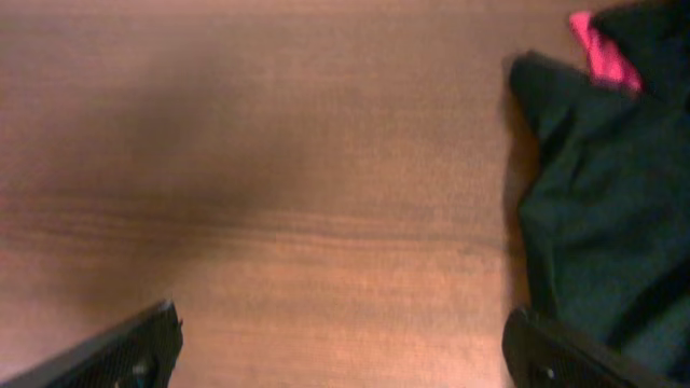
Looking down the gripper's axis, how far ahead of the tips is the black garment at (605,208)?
Roughly 178 millimetres.
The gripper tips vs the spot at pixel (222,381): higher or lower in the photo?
The gripper tips are higher in the photo.
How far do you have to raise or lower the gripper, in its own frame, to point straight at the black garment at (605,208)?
You'd move 56 millimetres down.
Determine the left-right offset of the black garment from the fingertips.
Probably 211 millimetres right.
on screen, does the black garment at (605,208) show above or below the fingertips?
In the frame, the black garment at (605,208) is above the fingertips.
